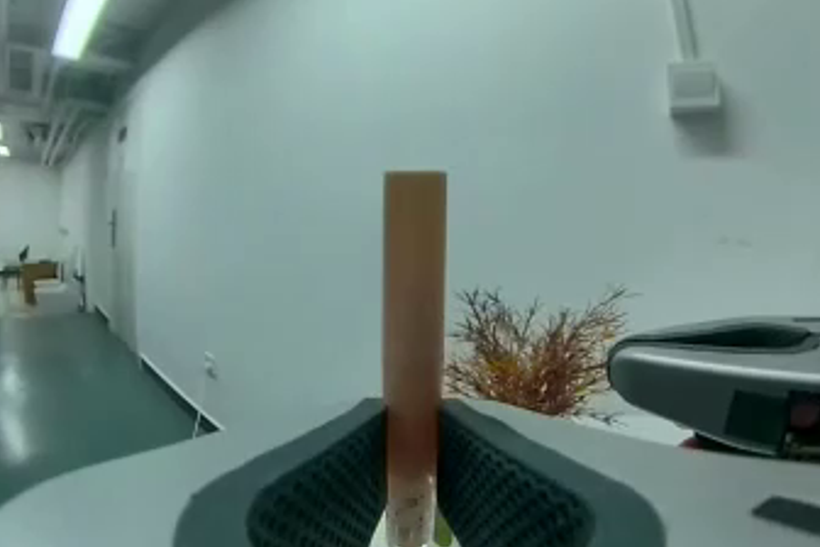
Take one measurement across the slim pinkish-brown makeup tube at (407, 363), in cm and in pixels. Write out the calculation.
Actual span ≈ 1.7 cm
Edge pixels: (381, 363), (442, 364)
Span in pixels = sqrt((442 - 381)^2 + (364 - 363)^2) = 61 px
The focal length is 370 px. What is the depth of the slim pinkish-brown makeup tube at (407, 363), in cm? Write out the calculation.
Depth = focal length * actual span / span in pixels = 370 * 1.7 / 61 = 10.3 cm
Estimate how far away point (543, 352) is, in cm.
40.4
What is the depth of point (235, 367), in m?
1.420
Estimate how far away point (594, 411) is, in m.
0.621
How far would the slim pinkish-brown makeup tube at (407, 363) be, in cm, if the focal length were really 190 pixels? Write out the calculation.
Depth = focal length * actual span / span in pixels = 190 * 1.7 / 61 = 5.3 cm
